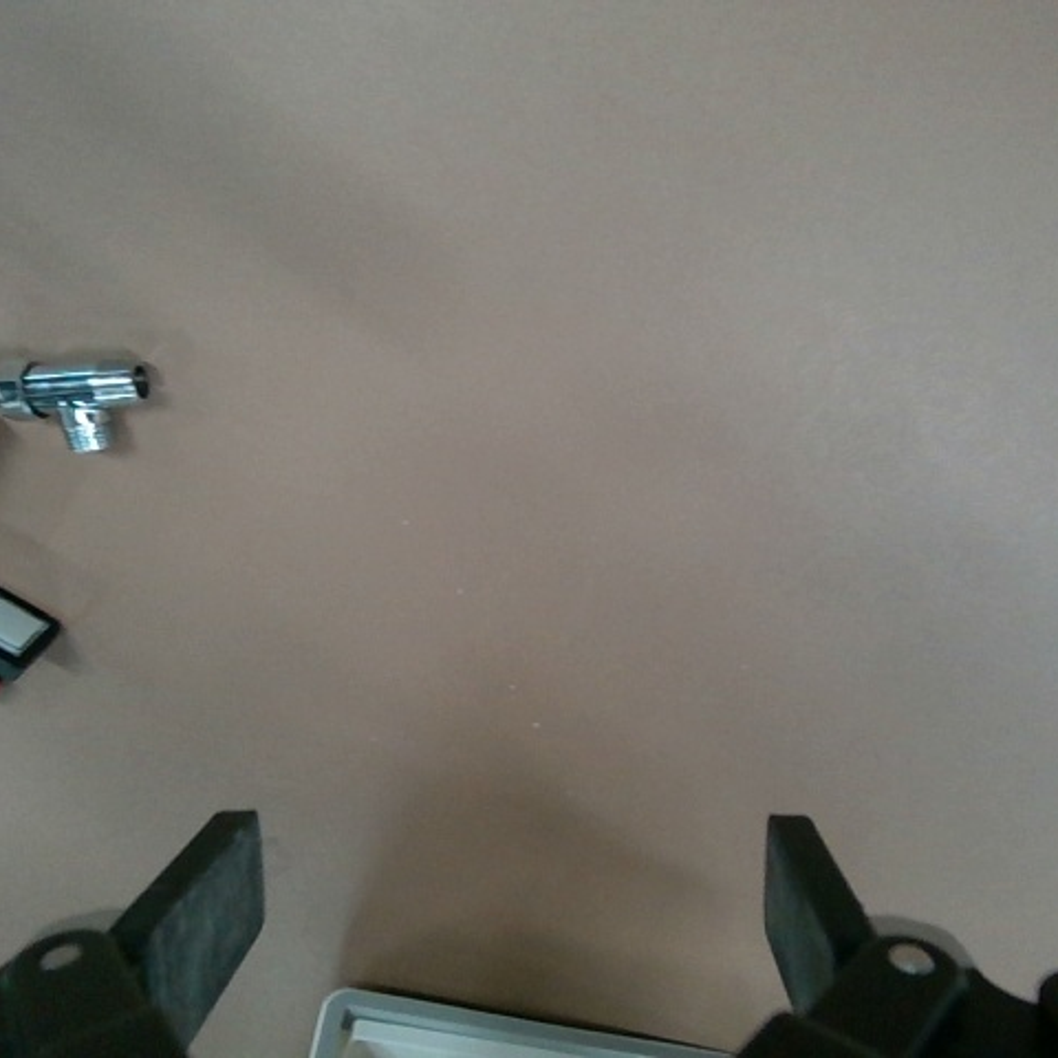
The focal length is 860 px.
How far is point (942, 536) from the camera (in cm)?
40.2
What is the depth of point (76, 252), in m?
0.350
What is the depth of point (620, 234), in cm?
34.8
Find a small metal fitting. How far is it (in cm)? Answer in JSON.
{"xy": [78, 395], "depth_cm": 35.3}
